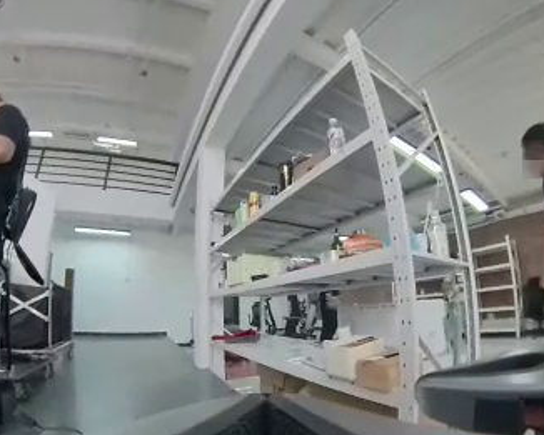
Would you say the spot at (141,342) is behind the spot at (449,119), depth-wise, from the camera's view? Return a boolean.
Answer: true
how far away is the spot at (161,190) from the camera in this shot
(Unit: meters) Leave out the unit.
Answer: 4.65
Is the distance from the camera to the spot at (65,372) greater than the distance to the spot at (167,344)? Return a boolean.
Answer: false
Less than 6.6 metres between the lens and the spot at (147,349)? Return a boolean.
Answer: true
